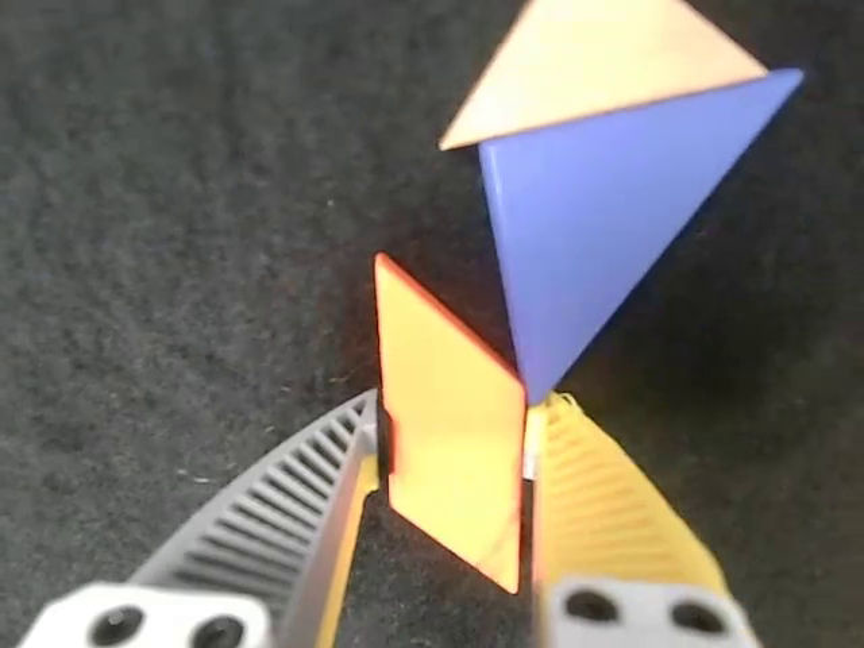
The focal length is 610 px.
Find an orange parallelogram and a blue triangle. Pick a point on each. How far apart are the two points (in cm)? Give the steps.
Orange parallelogram: pixel (451, 444), depth ~ 10.4 cm
Blue triangle: pixel (609, 203), depth ~ 9.0 cm
Offset in the image plane ~ 4.4 cm
Depth offset = 10.4 - 9.0 = 1.4 cm
Total distance = sqrt(offset in the image plane**2 + depth offset**2) = sqrt(4.4**2 + 1.4**2) = 4.6 cm
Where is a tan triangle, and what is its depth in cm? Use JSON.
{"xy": [596, 61], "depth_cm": 8.6}
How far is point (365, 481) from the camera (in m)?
0.106
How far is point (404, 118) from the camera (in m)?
0.090
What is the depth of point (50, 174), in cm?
9.5
